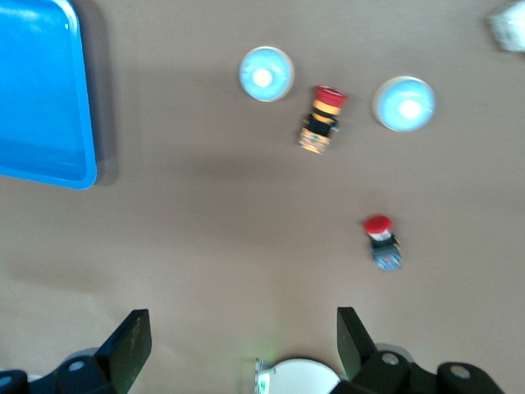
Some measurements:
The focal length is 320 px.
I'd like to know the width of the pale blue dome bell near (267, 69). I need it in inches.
Around 2.5 in.
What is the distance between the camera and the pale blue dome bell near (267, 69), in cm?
Around 35.6 cm.
